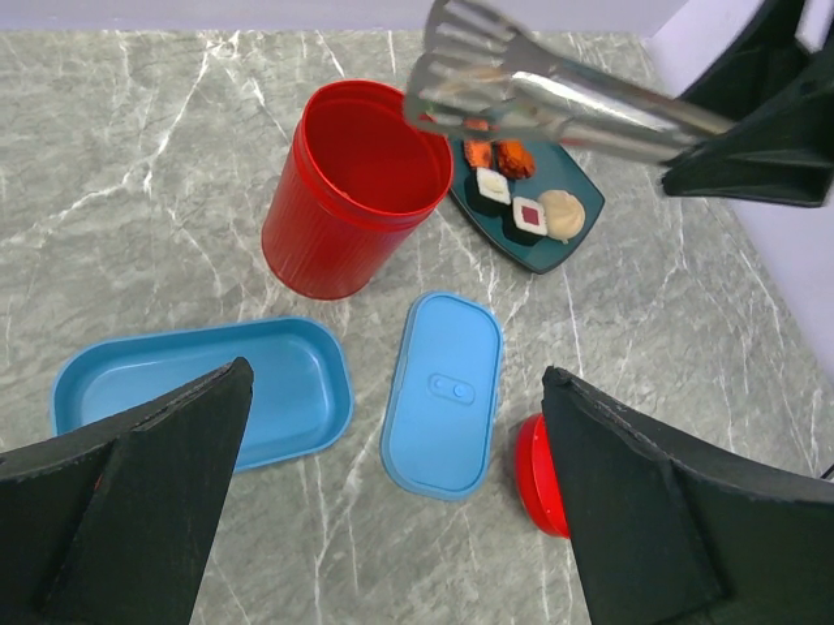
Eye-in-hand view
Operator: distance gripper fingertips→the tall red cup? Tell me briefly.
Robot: The tall red cup is located 309 millimeters from the end effector's fingertips.
